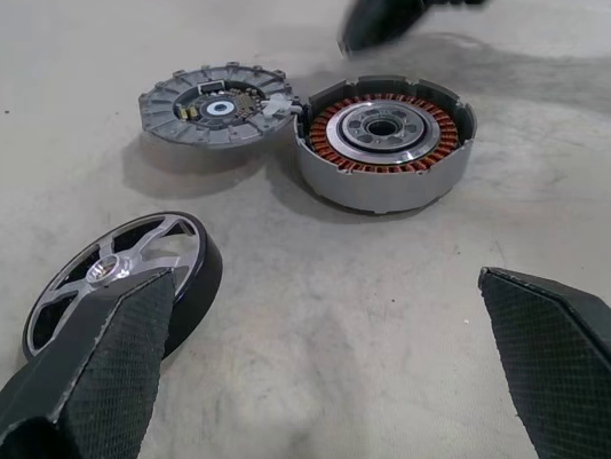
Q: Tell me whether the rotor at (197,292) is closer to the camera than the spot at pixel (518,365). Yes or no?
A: no
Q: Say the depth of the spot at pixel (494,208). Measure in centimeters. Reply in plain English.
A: The spot at pixel (494,208) sits 22 centimeters from the camera.
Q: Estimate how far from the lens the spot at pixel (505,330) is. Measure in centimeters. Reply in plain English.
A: The spot at pixel (505,330) is at a depth of 9 centimeters.
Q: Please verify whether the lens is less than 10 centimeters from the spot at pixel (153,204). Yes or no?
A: no
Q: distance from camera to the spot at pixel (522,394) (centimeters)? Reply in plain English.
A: The spot at pixel (522,394) has a depth from the camera of 9 centimeters.
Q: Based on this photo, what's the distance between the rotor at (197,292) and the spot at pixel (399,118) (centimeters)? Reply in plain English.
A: The spot at pixel (399,118) lies at a distance from the rotor at (197,292) of about 15 centimeters.
